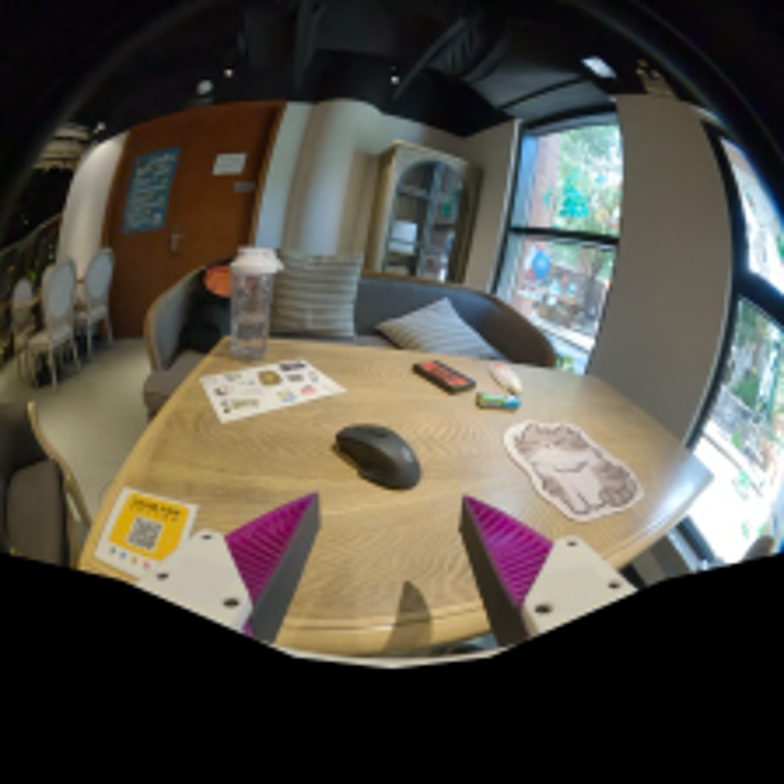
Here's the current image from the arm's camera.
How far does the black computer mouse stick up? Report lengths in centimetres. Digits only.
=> 3.8
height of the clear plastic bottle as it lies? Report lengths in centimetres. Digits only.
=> 21.0
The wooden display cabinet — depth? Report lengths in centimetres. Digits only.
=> 210.7
